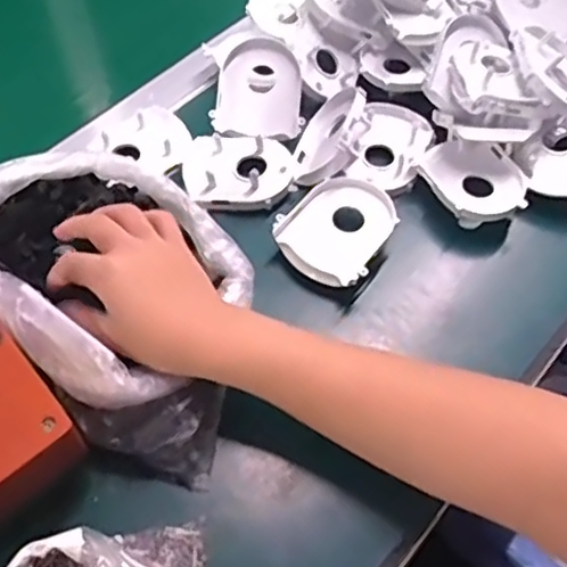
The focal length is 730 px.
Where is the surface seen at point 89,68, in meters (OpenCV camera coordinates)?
(-0.311, -0.343, 1.133)

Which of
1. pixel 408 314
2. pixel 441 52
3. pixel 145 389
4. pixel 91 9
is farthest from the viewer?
pixel 91 9

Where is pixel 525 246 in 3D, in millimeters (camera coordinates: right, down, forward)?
(178, -28, 537)

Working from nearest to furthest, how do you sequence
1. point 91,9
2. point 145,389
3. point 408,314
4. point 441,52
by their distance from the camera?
point 145,389 < point 408,314 < point 441,52 < point 91,9

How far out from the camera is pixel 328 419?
0.419 metres

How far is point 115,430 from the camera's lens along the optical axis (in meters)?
0.429

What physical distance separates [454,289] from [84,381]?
257 mm

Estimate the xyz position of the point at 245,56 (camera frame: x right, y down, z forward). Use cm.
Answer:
(-3.1, -18.2, 56.6)

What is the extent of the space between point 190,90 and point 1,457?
362 mm

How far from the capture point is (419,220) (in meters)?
0.552

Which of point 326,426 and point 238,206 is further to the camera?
point 238,206

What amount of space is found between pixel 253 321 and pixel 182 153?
183mm

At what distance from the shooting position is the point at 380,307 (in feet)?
1.658

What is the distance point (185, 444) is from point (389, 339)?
0.151 metres

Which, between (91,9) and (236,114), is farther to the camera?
(91,9)

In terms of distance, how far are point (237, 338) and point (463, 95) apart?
26.2cm

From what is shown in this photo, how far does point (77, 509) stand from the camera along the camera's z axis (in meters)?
0.436

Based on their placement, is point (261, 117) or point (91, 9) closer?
point (261, 117)

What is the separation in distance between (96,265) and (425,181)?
0.255 meters

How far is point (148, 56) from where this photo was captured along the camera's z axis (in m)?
1.090

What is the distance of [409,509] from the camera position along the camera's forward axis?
0.430m

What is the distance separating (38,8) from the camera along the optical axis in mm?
1041

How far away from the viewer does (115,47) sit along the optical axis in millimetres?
1087
